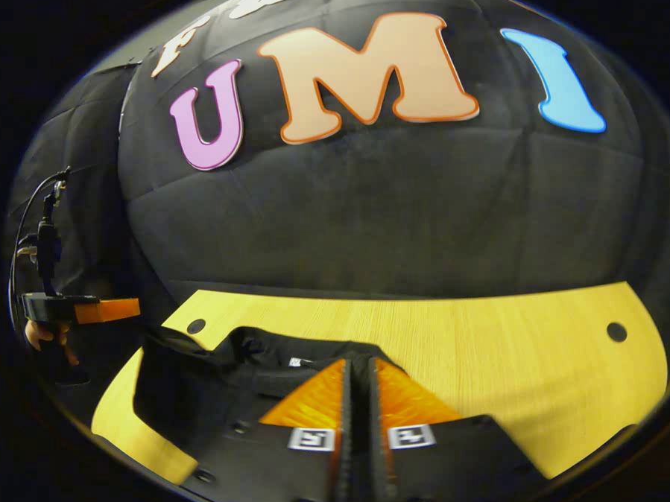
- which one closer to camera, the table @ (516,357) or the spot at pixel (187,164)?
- the table @ (516,357)
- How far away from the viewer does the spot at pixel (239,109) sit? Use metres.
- 0.414 metres
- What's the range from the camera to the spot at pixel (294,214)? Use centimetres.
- 49.4 centimetres
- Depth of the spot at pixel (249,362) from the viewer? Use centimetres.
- 33.3 centimetres
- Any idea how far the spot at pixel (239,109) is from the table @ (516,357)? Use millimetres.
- 696 millimetres
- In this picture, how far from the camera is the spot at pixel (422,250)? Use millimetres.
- 439 millimetres
